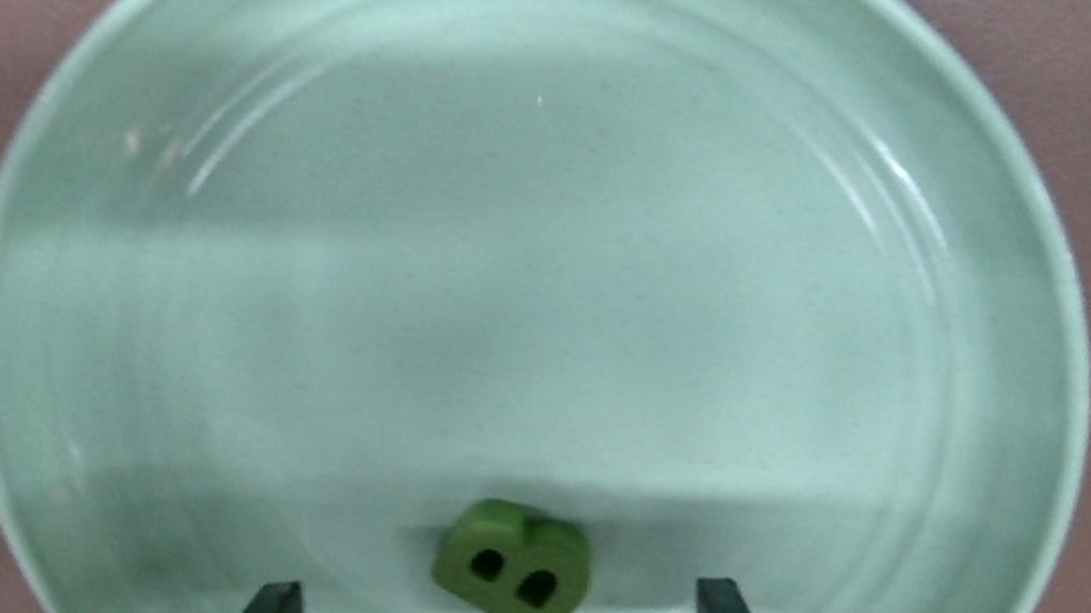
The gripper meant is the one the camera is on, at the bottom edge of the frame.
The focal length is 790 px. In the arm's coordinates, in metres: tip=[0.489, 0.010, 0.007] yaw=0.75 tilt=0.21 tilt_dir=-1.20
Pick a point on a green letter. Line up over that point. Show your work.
Green letter: at (513, 567)
Going straight down, the gripper lands at: (500, 600)
Offset right in the image ≈ 0.003 m
Offset up in the image ≈ 0.009 m
Image right, in the arm's axes = (cos(yaw), sin(yaw)) = (cos(0.75), sin(0.75)) = (0.732, 0.682)
Image up, in the arm's axes = (-sin(yaw), cos(yaw)) = (-0.682, 0.732)
Move = offset right × image right + offset up × image up = 0.003 × (0.732, 0.682) + 0.009 × (-0.682, 0.732) = (-0.004, 0.009) m
Target = tip + move = (0.489, 0.010) + (-0.004, 0.009) = (0.485, 0.019) m
Length of the move = √((-0.004)² + 0.009²) = 0.010 m
Lined up before moving (within 0.02 m)? 0.010 < 0.02, so yes
